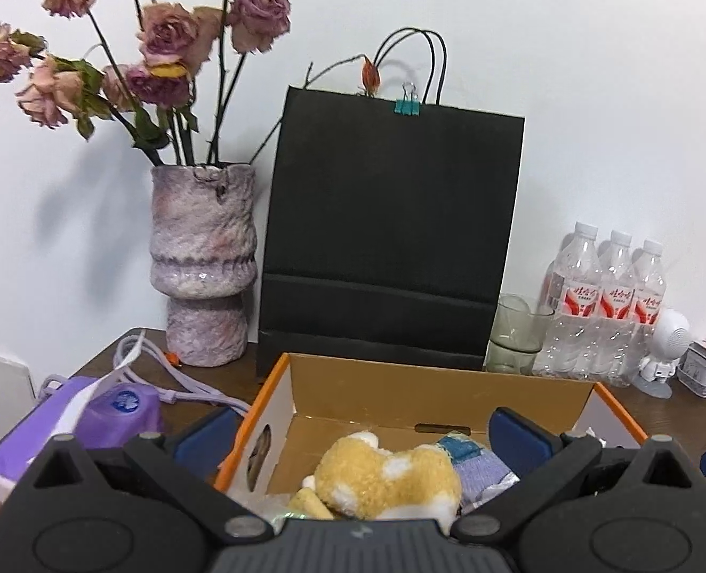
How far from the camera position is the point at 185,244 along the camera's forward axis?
0.403m

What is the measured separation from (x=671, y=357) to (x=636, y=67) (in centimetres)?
45.1

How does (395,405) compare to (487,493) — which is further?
(395,405)

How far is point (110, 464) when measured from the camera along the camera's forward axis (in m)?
0.076

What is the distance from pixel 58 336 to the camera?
1.965 ft

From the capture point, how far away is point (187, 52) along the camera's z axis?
28.2 cm

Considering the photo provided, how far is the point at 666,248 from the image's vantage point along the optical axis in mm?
489

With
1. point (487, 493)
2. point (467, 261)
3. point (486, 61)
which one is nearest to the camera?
point (487, 493)

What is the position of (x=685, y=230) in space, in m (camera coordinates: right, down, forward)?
(0.539, -0.103, 0.477)

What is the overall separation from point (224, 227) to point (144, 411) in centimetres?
22.2

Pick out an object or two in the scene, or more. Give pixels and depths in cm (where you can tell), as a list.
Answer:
- purple tissue pack (83, 425)
- lilac cord (174, 376)
- vase (202, 264): 41.4 cm

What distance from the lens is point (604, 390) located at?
0.340 metres

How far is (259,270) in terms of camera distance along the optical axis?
504 millimetres

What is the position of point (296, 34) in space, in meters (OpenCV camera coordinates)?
(-0.076, -0.335, 0.449)

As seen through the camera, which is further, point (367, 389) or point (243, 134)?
point (243, 134)

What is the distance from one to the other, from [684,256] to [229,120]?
73.0 cm

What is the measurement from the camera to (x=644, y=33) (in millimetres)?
395

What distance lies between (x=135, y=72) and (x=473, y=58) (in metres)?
0.400
